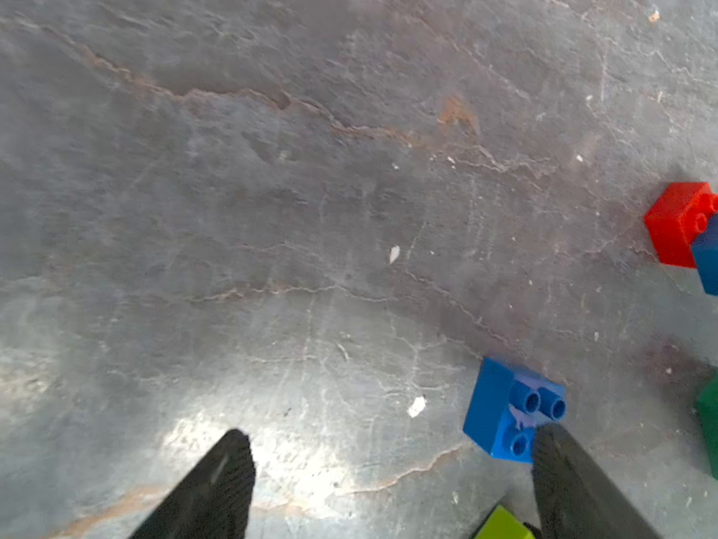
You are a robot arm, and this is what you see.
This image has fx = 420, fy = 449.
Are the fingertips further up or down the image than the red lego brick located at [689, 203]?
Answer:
In the image, the fingertips appear further down.
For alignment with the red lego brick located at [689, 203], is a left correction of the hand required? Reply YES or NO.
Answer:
NO
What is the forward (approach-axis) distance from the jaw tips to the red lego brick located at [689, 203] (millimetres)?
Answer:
Looks like 133 millimetres.
